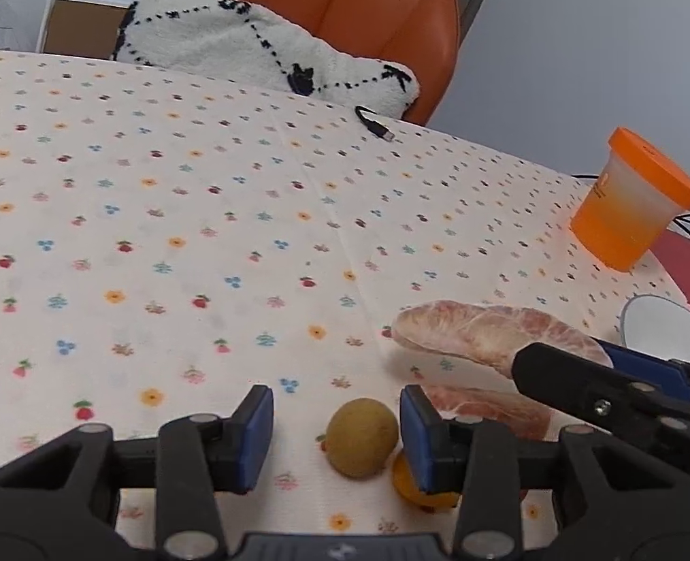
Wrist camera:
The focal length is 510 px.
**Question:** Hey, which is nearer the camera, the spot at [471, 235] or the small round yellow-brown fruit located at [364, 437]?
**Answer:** It's the small round yellow-brown fruit located at [364, 437].

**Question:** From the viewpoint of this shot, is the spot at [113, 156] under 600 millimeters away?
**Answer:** yep

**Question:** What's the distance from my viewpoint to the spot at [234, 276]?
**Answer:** The camera is 231 millimeters from the spot at [234, 276].

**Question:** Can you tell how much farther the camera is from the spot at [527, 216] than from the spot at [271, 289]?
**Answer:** Depth difference is 184 millimeters.

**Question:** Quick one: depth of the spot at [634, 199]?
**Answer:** That's 382 millimeters.

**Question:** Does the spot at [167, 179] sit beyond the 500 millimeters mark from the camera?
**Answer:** nope

